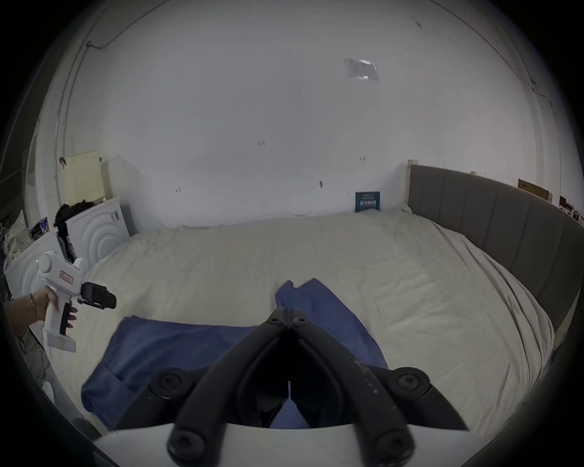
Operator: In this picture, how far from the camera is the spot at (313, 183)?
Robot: approx. 1016 mm
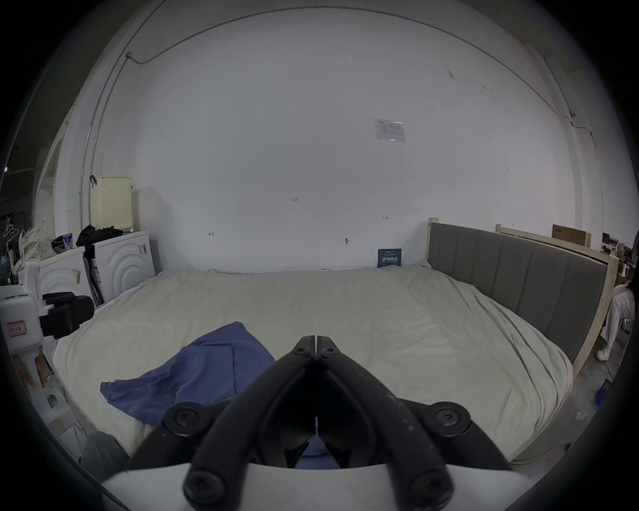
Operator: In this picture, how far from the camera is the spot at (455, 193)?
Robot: approx. 1162 mm
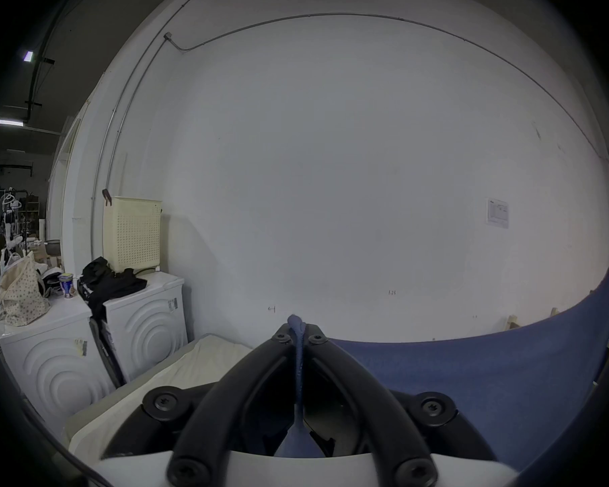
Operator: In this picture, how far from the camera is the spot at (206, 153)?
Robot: approx. 1072 mm
